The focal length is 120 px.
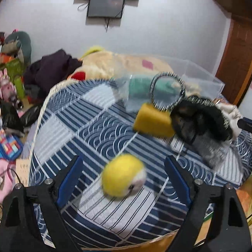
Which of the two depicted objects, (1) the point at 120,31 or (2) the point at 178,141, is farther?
(1) the point at 120,31

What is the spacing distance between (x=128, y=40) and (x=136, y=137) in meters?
1.529

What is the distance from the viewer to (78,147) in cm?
16.1

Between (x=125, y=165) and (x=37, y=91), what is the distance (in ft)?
2.360

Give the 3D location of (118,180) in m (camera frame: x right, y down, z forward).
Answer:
(-0.007, 0.049, 0.098)

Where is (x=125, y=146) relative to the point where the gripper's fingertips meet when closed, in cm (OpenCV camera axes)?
(0.1, -0.4, 3.9)

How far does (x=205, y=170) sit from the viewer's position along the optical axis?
5.75 inches

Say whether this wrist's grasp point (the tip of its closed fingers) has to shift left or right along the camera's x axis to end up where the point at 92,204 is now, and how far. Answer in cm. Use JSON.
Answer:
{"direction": "left", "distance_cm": 3.4}

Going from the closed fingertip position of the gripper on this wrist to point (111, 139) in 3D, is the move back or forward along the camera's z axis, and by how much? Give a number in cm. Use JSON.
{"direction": "forward", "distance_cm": 4.5}

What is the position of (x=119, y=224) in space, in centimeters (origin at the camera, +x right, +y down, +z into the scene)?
(-0.6, 10.4, 9.4)

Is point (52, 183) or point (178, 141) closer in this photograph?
point (52, 183)

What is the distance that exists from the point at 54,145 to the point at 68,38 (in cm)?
152.9

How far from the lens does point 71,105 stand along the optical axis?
0.732ft

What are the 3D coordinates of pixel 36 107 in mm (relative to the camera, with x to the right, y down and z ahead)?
(-450, -93, 472)

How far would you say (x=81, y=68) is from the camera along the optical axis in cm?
58.5

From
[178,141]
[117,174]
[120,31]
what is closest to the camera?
[117,174]

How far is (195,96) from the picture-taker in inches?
5.88

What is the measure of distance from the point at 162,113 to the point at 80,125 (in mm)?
134

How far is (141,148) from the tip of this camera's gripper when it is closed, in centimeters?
4.7

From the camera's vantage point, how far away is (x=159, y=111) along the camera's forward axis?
0.561ft

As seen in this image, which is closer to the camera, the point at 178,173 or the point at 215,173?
the point at 178,173

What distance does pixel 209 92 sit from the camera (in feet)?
0.734

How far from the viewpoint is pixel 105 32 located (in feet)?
3.635

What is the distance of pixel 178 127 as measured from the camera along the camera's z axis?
157 mm

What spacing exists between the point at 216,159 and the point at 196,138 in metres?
0.049

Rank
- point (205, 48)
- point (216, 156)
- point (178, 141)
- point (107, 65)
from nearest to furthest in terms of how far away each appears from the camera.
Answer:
1. point (216, 156)
2. point (178, 141)
3. point (107, 65)
4. point (205, 48)

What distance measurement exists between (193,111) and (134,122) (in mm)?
91
